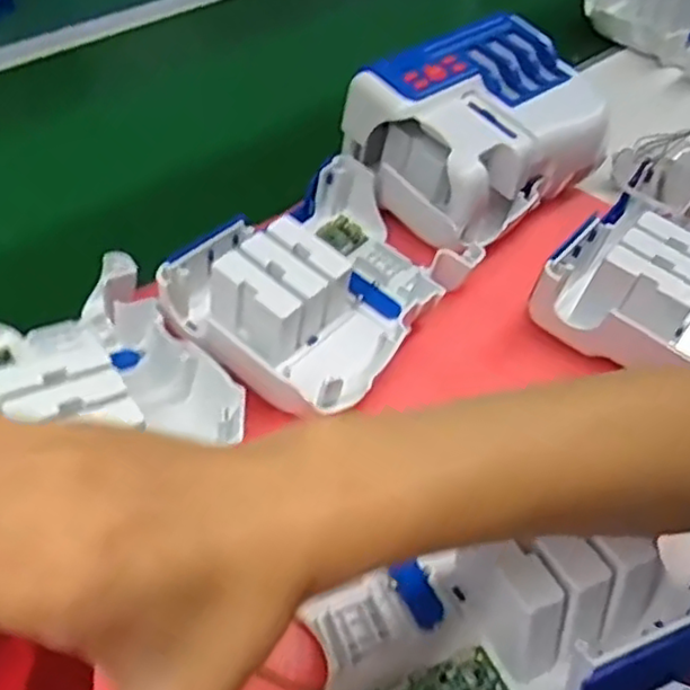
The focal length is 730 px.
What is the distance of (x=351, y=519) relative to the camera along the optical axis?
7.53 inches

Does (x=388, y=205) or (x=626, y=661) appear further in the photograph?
(x=388, y=205)

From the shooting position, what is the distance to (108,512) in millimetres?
155

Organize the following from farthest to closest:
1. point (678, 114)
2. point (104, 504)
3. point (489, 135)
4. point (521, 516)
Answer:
point (678, 114) → point (489, 135) → point (521, 516) → point (104, 504)

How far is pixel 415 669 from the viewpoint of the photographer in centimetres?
33.5

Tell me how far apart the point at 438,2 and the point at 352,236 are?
2.090ft

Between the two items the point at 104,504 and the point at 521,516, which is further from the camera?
the point at 521,516

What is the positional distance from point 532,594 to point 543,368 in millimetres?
201

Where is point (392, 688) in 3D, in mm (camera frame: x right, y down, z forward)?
(21, 153, 325)

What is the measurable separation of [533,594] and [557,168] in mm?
352

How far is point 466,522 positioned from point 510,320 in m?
0.30

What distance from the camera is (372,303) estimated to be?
49.8 cm

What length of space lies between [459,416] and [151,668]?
119mm

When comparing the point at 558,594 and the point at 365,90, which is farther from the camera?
the point at 365,90

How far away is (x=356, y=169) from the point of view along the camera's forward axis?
535 mm

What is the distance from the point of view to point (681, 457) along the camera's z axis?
0.25 meters

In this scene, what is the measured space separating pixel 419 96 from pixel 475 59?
7.2 centimetres

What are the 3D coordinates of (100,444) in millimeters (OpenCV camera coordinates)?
(-58, 24, 174)

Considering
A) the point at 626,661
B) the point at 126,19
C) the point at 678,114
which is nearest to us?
the point at 626,661

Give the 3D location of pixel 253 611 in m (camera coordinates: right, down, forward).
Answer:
(-0.022, 0.063, 0.171)

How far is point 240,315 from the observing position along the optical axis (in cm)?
45.5

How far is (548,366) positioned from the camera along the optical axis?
472mm

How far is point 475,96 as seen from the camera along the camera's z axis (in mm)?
540
